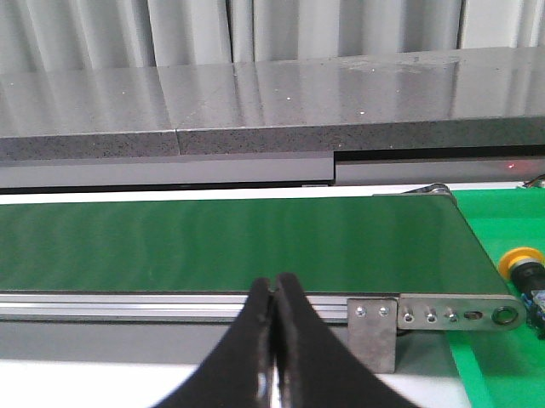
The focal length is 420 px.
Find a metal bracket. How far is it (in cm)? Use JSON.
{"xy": [371, 314], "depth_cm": 29.5}
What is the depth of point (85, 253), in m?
0.367
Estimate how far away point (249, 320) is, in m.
0.088
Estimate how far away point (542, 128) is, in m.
0.545
